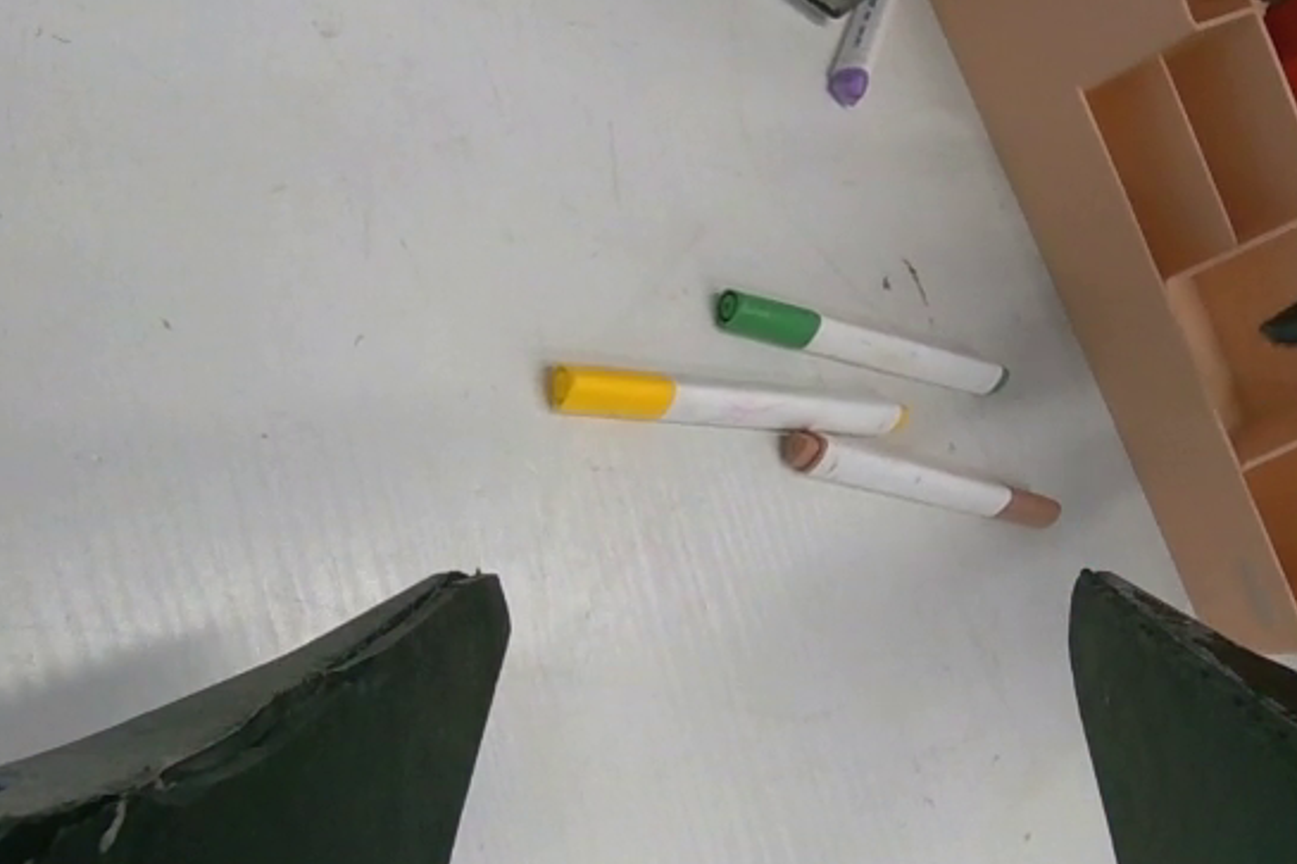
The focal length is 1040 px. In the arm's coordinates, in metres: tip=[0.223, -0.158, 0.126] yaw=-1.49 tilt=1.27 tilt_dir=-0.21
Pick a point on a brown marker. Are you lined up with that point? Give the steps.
Brown marker: pixel (829, 458)
Where the gripper would land, going straight down: (435, 654)
Error right in the picture ~ 0.107 m
Error up in the picture ~ 0.064 m
Picture right, in the arm's axes = (cos(yaw), sin(yaw)) = (cos(-1.49), sin(-1.49)) = (0.081, -0.997)
Picture up, in the arm's axes = (-sin(yaw), cos(yaw)) = (0.997, 0.081)
Move = error right * picture right + error up * picture up = 0.107 * (0.081, -0.997) + 0.064 * (0.997, 0.081) = (0.072, -0.101) m
Goal = tip + move = (0.223, -0.158) + (0.072, -0.101) = (0.295, -0.259) m
Distance to move = sqrt(0.072**2 + (-0.101)**2) = 0.124 m
Lined up (within 0.02 m)? 0.124 >= 0.02, so no
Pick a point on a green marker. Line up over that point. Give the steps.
Green marker: pixel (750, 315)
Where the gripper would land, going straight down: (435, 654)
Error right in the picture ~ 0.079 m
Error up in the picture ~ 0.102 m
Picture right, in the arm's axes = (cos(yaw), sin(yaw)) = (cos(-1.49), sin(-1.49)) = (0.081, -0.997)
Picture up, in the arm's axes = (-sin(yaw), cos(yaw)) = (0.997, 0.081)
Move = error right * picture right + error up * picture up = 0.079 * (0.081, -0.997) + 0.102 * (0.997, 0.081) = (0.108, -0.071) m
Goal = tip + move = (0.223, -0.158) + (0.108, -0.071) = (0.331, -0.229) m
Distance to move = sqrt(0.108**2 + (-0.071)**2) = 0.129 m
Lined up before moving (within 0.02 m)? 0.129 >= 0.02, so no
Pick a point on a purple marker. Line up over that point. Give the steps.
Purple marker: pixel (862, 34)
Where the gripper would land, going straight down: (435, 654)
Error right in the picture ~ 0.126 m
Error up in the picture ~ 0.224 m
Picture right, in the arm's axes = (cos(yaw), sin(yaw)) = (cos(-1.49), sin(-1.49)) = (0.081, -0.997)
Picture up, in the arm's axes = (-sin(yaw), cos(yaw)) = (0.997, 0.081)
Move = error right * picture right + error up * picture up = 0.126 * (0.081, -0.997) + 0.224 * (0.997, 0.081) = (0.234, -0.107) m
Goal = tip + move = (0.223, -0.158) + (0.234, -0.107) = (0.457, -0.265) m
Distance to move = sqrt(0.234**2 + (-0.107)**2) = 0.257 m
Lined up before moving (within 0.02 m)? 0.257 >= 0.02, so no
